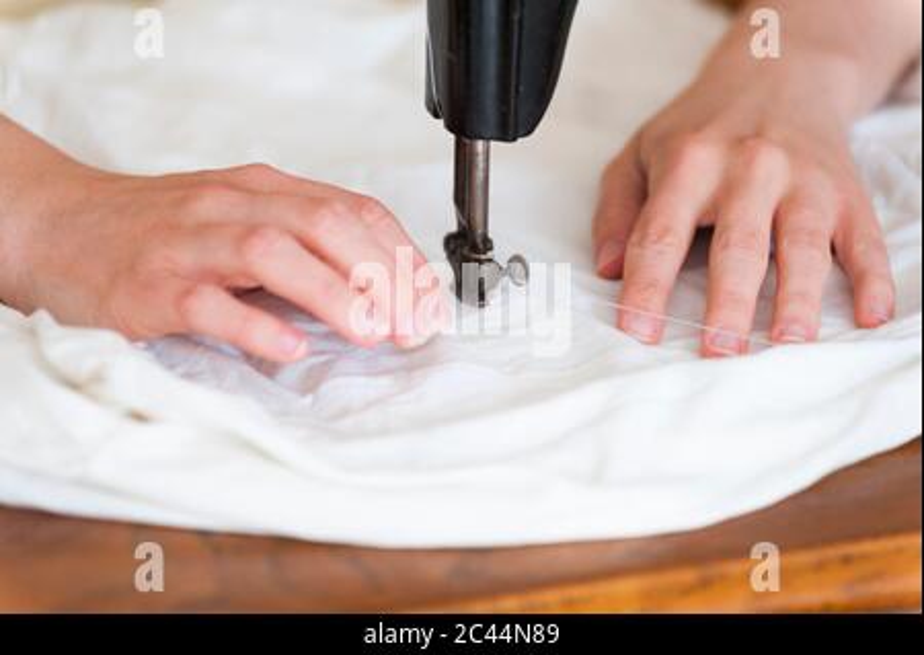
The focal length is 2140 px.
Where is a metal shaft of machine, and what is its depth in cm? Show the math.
Pixel: (475, 191)
Opposite edges: (471, 140), (479, 255)
Apparent size = √((479 − 471)² + (255 − 140)²) = 115 px
Physical size ≈ 4.2 cm
Depth = focal length × physical size / apparent size = 2140 × 4.2 / 115 = 78.2 cm
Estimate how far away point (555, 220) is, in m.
0.893
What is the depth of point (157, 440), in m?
0.714
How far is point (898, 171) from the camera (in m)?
0.908
